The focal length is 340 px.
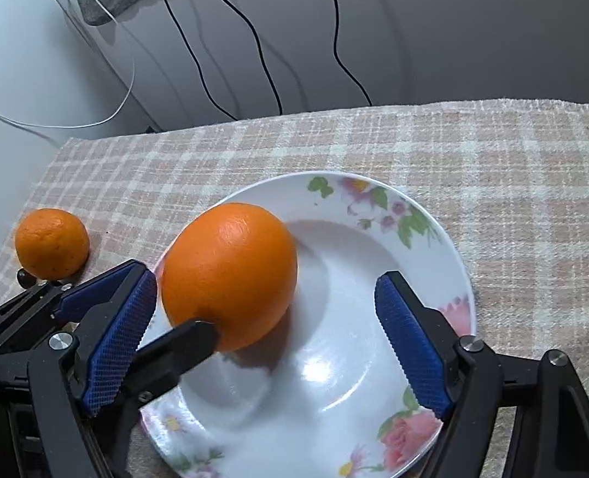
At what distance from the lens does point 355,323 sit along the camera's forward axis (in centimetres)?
16.8

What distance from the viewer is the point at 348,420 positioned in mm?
139

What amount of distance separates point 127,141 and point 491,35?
467 millimetres

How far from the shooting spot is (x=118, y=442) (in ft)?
0.270

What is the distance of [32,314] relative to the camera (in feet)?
0.436

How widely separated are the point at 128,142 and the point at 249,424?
33.8cm

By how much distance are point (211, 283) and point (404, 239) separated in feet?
0.305

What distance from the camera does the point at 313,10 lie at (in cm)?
34.2

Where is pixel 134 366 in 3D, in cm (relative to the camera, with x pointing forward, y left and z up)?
(10.6, 5.5, -4.8)

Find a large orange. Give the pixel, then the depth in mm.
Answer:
[231, 275], 140 mm

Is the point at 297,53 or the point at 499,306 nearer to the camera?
the point at 499,306

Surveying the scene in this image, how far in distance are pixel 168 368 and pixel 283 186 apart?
0.405ft

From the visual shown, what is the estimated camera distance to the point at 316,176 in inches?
7.46

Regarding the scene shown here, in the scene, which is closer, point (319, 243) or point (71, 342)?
point (71, 342)

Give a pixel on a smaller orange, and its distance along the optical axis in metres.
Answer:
(51, 243), 0.231 metres

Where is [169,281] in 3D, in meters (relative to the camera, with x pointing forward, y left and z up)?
(0.146, 0.056, -0.021)

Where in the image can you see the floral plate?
[419, 255]

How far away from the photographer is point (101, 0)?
13.93 inches

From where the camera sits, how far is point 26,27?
1.069 ft
